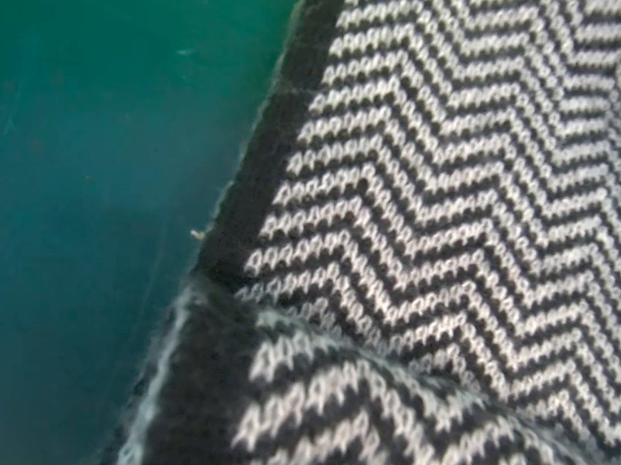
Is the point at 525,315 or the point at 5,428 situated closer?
the point at 5,428

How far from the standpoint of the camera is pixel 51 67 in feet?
0.395

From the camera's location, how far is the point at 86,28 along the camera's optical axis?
0.126m

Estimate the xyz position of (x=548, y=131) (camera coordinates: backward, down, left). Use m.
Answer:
(-0.138, -0.033, -0.085)

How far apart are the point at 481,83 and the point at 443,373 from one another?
94 millimetres

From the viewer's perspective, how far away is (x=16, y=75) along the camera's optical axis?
0.118m

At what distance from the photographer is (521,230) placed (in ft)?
0.411

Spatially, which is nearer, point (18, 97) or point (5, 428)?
point (5, 428)

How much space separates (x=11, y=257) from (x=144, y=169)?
4.1 cm

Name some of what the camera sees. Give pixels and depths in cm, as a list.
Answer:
- scarf (520, 226): 12.6 cm

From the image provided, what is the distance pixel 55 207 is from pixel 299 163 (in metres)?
0.069

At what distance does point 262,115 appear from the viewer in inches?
5.00

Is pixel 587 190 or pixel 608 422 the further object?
pixel 587 190

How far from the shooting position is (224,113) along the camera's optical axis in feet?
0.426

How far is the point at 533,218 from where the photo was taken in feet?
0.419

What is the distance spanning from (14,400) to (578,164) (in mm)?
188

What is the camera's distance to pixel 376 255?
0.370 feet

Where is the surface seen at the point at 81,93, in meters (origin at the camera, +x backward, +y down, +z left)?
(-0.120, -0.037, 0.067)
